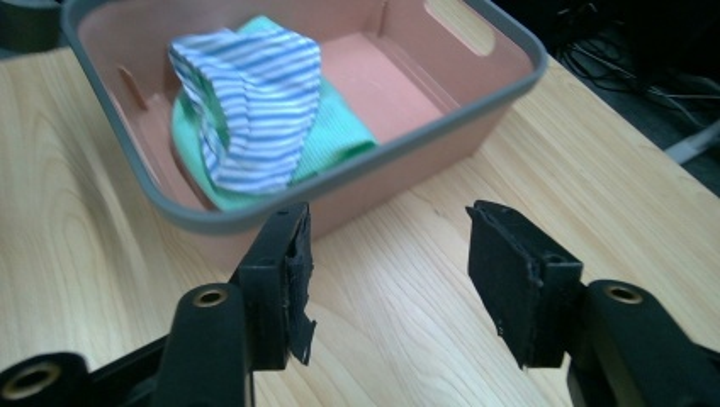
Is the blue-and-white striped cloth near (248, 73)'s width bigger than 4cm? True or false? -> True
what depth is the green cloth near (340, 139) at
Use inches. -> I'd say 10.1in.
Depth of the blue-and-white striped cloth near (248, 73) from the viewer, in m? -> Estimated at 0.275m.
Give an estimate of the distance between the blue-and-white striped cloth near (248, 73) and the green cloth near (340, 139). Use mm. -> Looks like 89mm.
